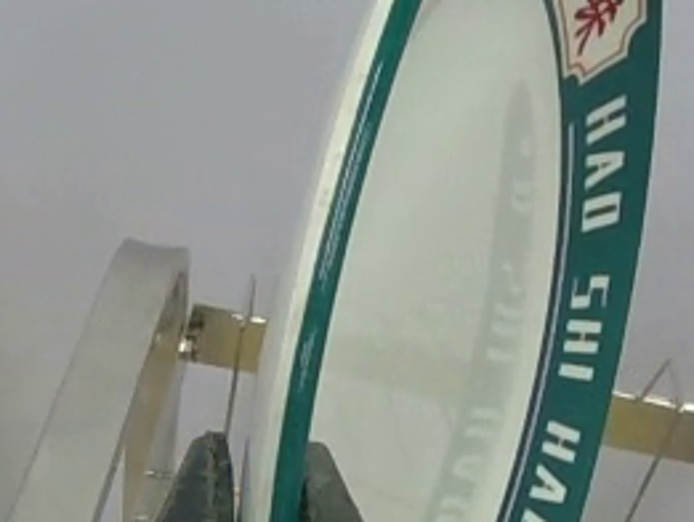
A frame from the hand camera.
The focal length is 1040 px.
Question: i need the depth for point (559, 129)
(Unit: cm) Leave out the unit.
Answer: 23.9

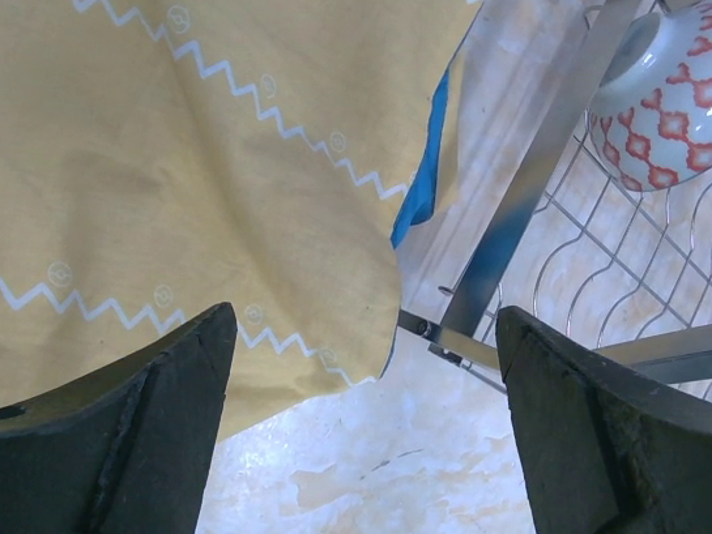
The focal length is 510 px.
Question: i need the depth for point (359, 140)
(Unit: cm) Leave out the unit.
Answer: 28.3

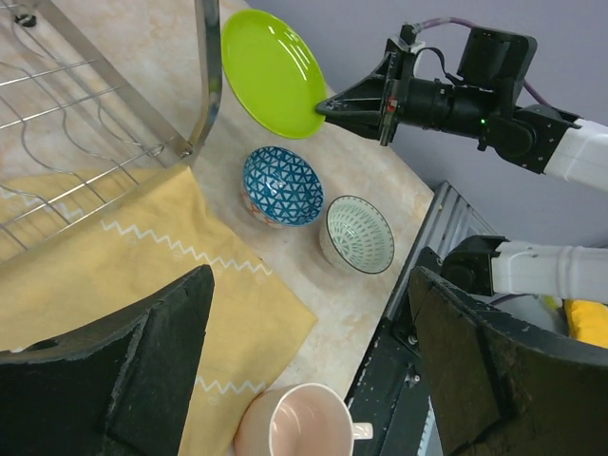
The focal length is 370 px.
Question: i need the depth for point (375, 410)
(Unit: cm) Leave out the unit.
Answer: 46.4

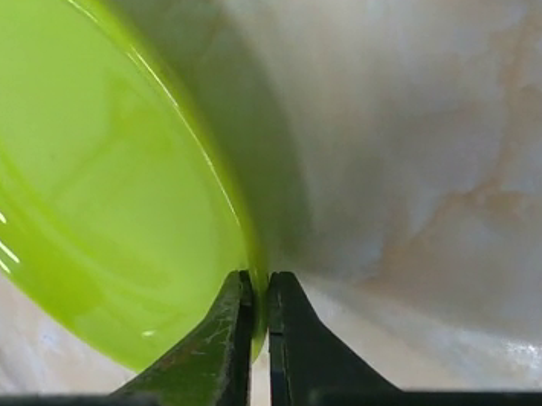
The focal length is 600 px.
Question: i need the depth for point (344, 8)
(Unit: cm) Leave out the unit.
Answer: 11.9

